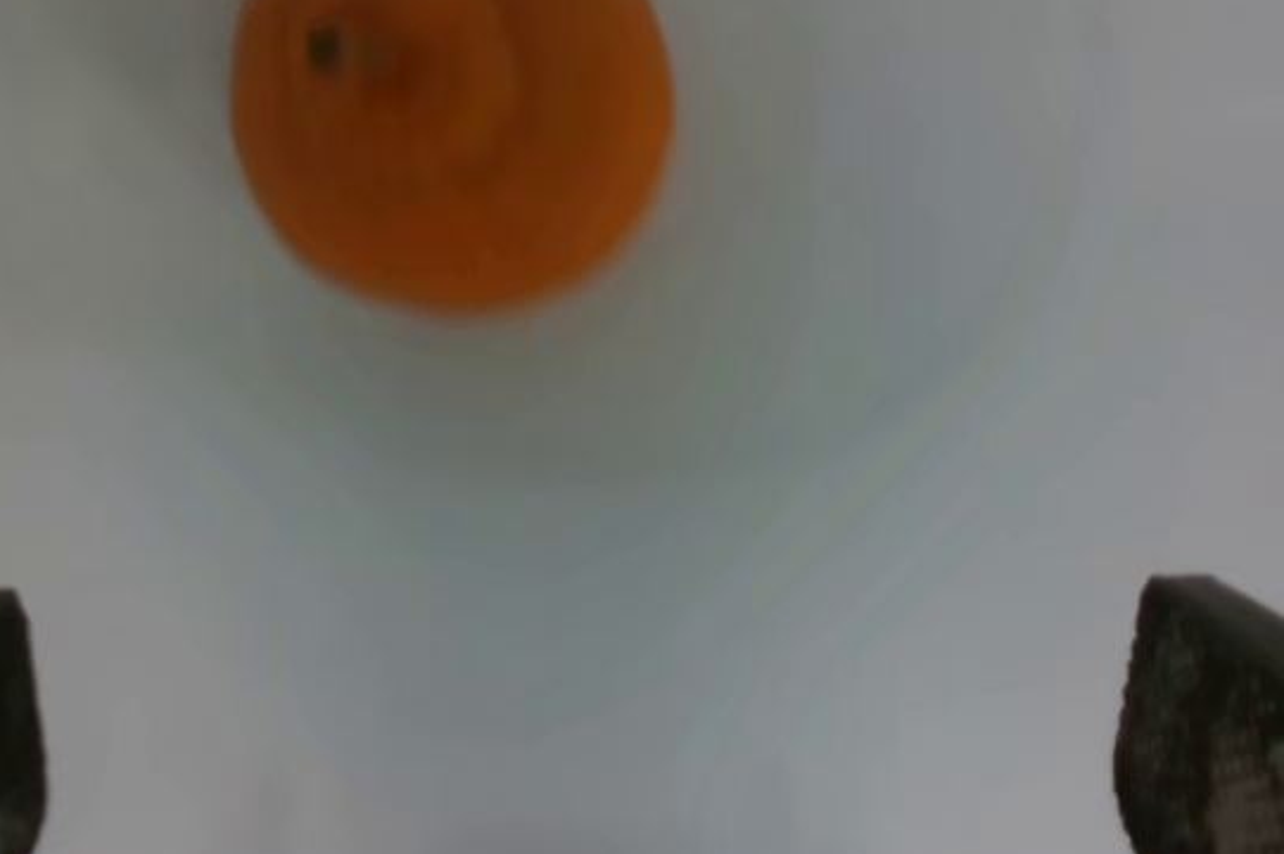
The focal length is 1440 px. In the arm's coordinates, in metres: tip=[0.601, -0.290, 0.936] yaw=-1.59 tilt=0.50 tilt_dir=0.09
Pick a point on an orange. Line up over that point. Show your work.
Orange: at (454, 69)
Spot straight below the gripper: (560, 553)
Gap right in the image ≈ -0.018 m
Gap up in the image ≈ 0.082 m
Image right, in the arm's axes = (cos(yaw), sin(yaw)) = (cos(-1.59), sin(-1.59)) = (-0.019, -1.000)
Image up, in the arm's axes = (-sin(yaw), cos(yaw)) = (1.000, -0.019)
Move = gap right × image right + gap up × image up = -0.018 × (-0.019, -1.000) + 0.082 × (1.000, -0.019) = (0.082, 0.016) m
New position = tip + move = (0.601, -0.290) + (0.082, 0.016) = (0.683, -0.274) m
Distance to move = √(0.082² + 0.016²) = 0.084 m
Lined up before the move (within 0.02 m)? 0.084 ≥ 0.02, so no
